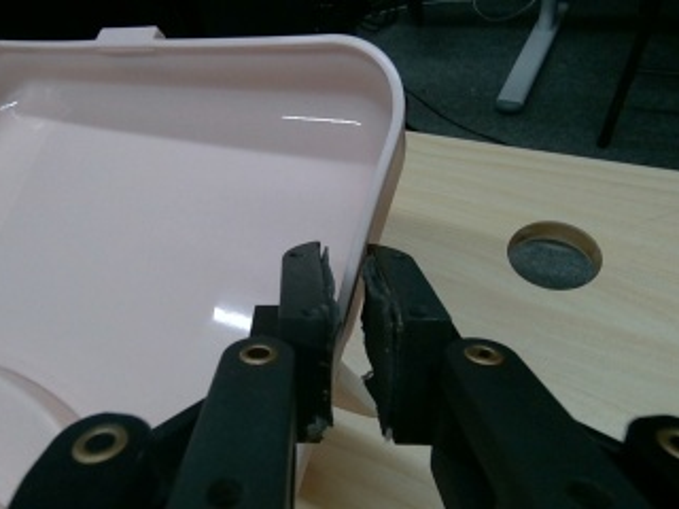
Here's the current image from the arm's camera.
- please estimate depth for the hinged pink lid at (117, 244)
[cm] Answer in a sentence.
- The range from the camera to the hinged pink lid at (117, 244) is 18.2cm.
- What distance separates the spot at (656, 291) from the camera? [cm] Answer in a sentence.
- The spot at (656, 291) has a depth from the camera of 25.8cm.
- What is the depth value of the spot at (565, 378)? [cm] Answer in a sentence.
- In camera coordinates, the spot at (565, 378) has a depth of 23.7cm.
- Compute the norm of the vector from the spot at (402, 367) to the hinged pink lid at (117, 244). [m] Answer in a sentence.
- The direct distance between the spot at (402, 367) and the hinged pink lid at (117, 244) works out to 0.148m.
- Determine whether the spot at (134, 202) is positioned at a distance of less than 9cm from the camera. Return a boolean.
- false
